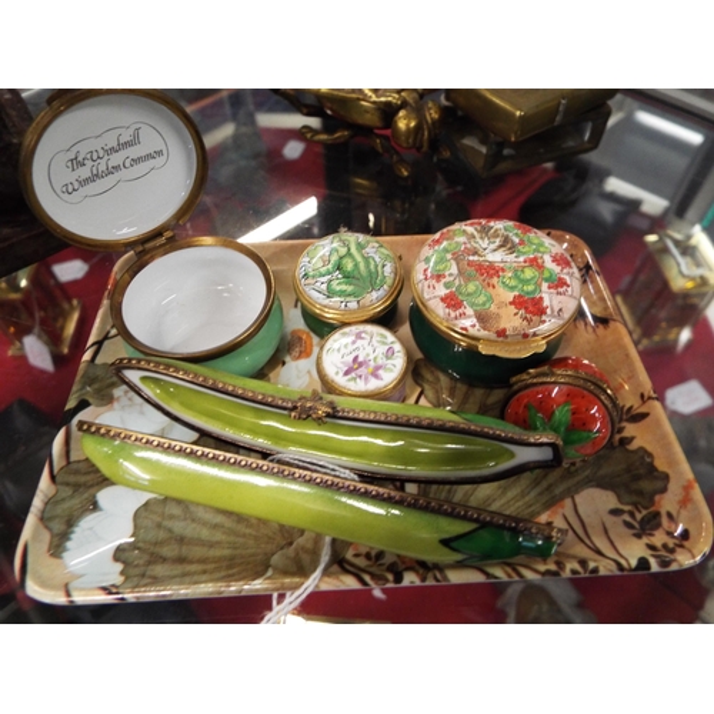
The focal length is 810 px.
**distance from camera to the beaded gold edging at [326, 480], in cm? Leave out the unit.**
22.2

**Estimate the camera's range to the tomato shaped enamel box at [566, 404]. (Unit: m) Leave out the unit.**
0.233

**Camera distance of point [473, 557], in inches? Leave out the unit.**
8.7

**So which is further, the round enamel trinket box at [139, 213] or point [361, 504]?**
round enamel trinket box at [139, 213]

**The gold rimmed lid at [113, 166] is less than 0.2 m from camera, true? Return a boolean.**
false

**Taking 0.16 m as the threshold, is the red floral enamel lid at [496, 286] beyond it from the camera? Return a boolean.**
true

